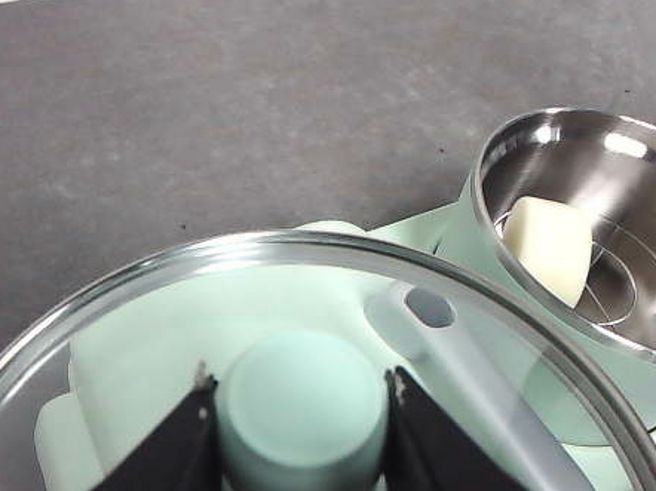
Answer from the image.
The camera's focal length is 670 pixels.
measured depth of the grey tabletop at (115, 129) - 50.0 cm.
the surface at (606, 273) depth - 40.2 cm.
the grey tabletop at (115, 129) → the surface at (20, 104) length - 7.3 cm.
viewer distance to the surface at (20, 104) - 49.7 cm.
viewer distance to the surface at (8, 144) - 47.1 cm.
